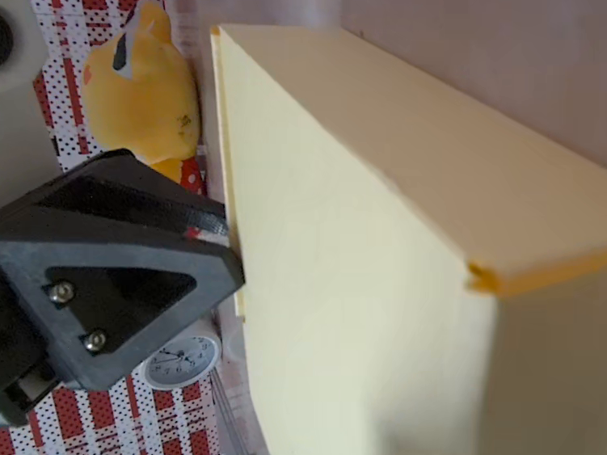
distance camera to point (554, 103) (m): 0.093
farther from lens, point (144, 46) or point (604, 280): point (144, 46)
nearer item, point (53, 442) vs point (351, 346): point (351, 346)
